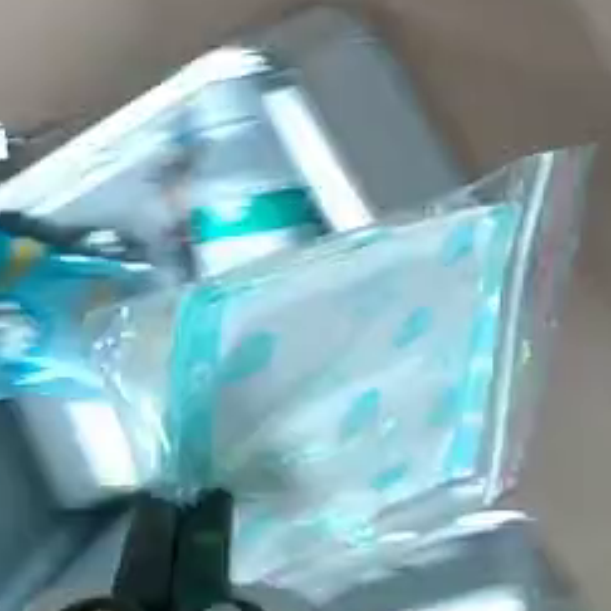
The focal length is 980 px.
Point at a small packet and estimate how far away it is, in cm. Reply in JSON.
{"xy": [8, 338], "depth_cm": 42.9}
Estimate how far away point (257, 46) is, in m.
0.285
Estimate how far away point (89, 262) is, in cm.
44.4
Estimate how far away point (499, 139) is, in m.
0.386
